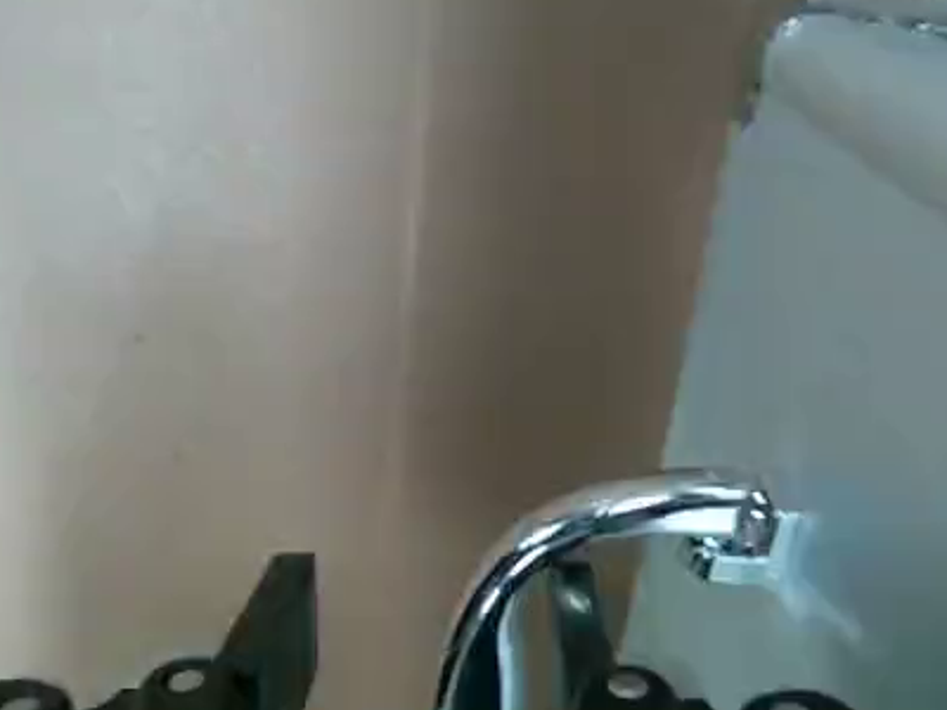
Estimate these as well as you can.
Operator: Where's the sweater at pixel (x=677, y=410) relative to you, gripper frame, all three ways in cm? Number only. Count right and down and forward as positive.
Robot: Not in view
Operator: Point to the curved metal handle, then give the depth in cm.
Robot: (x=607, y=507), 16.4 cm
